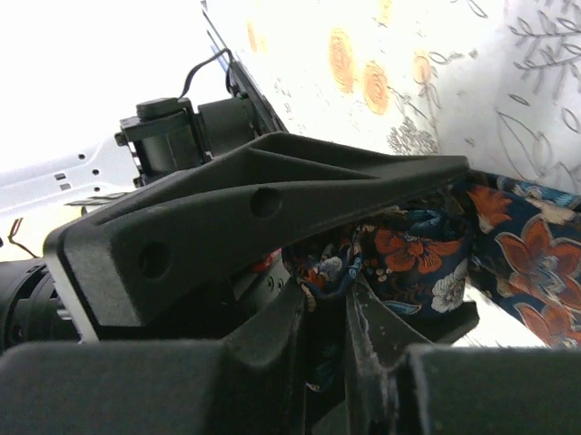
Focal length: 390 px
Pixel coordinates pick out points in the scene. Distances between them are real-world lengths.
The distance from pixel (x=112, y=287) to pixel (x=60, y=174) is 387 mm.
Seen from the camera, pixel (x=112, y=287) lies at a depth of 81 mm.
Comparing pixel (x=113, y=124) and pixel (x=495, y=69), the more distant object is pixel (x=113, y=124).
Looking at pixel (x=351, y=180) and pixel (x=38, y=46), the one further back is pixel (x=38, y=46).
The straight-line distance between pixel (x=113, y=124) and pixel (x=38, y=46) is 151 mm.
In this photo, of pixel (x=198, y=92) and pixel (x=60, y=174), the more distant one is pixel (x=198, y=92).
